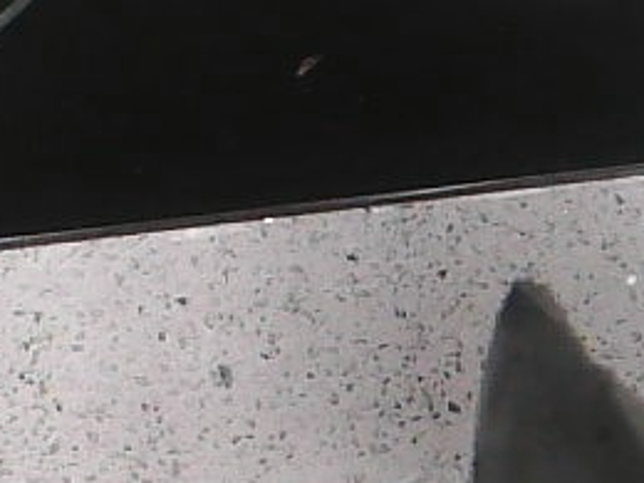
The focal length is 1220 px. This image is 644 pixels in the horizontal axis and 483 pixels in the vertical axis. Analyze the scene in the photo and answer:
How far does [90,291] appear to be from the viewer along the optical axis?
12.66 inches

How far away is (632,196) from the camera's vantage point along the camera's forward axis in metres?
0.351

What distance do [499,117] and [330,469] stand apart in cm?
11.4

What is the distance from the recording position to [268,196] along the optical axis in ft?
1.104

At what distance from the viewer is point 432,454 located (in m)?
0.311

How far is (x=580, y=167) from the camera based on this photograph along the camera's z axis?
13.78 inches

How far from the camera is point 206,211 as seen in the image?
33.3 cm

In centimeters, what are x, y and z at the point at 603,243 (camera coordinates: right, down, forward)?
(7.7, 0.0, 34.3)

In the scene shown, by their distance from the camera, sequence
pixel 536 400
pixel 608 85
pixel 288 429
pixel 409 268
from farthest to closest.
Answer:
pixel 608 85, pixel 409 268, pixel 288 429, pixel 536 400

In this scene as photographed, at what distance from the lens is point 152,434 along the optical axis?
0.306 metres

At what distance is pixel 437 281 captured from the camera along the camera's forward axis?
333mm

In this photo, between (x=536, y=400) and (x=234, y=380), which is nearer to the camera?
(x=536, y=400)

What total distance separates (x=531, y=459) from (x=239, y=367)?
0.684 ft

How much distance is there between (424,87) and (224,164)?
2.54 inches

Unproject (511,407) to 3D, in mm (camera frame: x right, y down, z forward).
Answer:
(18, 15, 117)

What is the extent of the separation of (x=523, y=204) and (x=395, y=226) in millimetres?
38

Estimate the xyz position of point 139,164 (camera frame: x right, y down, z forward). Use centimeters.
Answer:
(-5.1, -2.1, 33.7)

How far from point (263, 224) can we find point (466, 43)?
87 mm

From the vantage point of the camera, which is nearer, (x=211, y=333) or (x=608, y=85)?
(x=211, y=333)

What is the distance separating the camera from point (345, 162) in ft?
1.128

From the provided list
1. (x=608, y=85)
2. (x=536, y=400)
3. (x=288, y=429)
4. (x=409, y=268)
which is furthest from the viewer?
(x=608, y=85)

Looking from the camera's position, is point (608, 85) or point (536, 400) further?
point (608, 85)

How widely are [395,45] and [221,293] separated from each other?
3.75 inches
